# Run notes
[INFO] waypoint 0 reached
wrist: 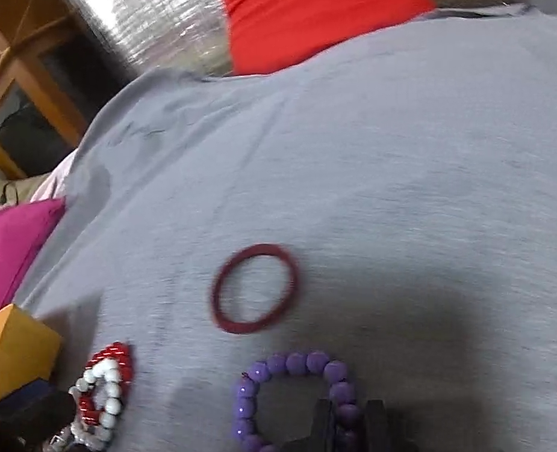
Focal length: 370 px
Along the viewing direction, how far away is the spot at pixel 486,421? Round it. 4 inches.
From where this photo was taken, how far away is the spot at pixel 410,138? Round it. 9 inches.
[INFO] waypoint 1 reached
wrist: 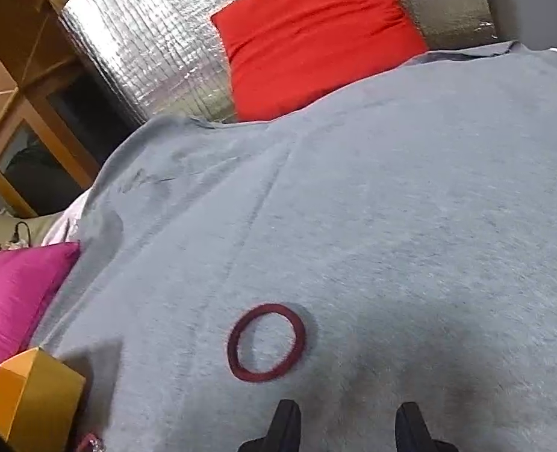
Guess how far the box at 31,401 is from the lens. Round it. 10 inches.
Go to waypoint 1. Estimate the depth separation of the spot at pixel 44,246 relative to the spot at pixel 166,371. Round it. 11 inches.
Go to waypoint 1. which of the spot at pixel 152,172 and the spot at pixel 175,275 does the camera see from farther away The spot at pixel 152,172.
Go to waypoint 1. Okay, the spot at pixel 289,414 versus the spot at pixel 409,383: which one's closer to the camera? The spot at pixel 289,414.
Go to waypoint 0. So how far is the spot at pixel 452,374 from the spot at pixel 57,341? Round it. 13 inches.
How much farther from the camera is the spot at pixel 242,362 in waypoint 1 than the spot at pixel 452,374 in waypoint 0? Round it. 4 inches.
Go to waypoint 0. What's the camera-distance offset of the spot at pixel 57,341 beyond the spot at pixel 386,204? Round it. 4 inches.
